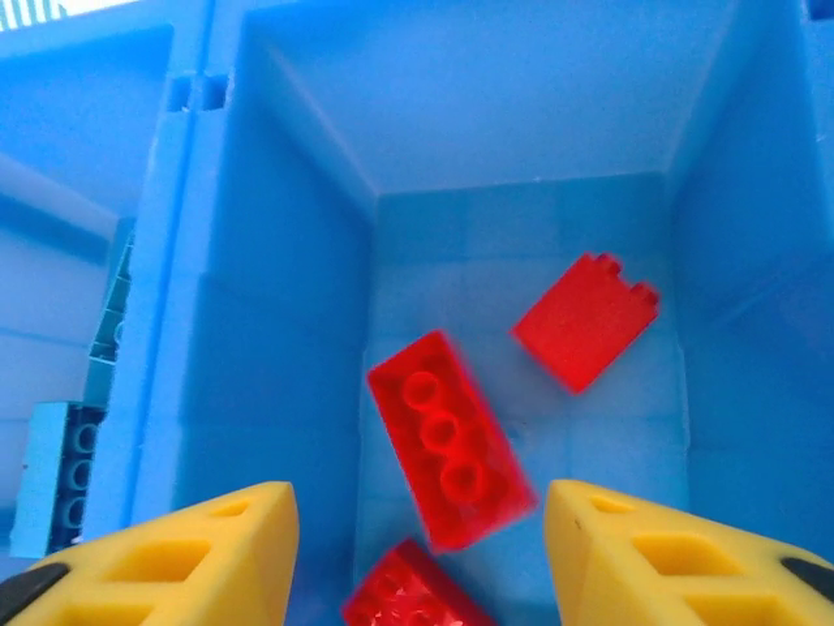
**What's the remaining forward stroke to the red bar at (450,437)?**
2.2 inches.

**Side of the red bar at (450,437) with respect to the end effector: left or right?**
Right.

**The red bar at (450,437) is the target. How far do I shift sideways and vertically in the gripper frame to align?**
0.4 inches right, then 1.2 inches down.

